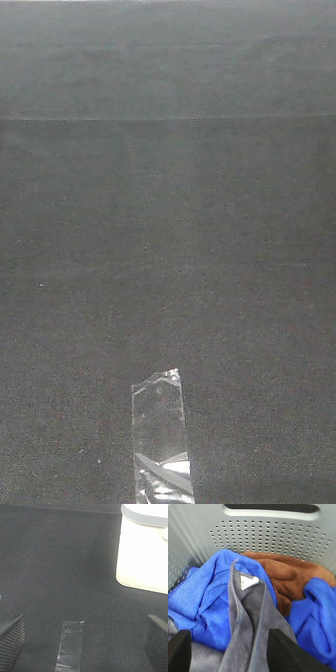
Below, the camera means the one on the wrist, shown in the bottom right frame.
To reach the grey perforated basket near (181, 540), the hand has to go left.
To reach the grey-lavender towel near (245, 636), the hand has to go right.
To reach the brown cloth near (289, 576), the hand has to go right.
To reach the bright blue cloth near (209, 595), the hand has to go left.
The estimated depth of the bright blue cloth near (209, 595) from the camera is 0.276 meters.
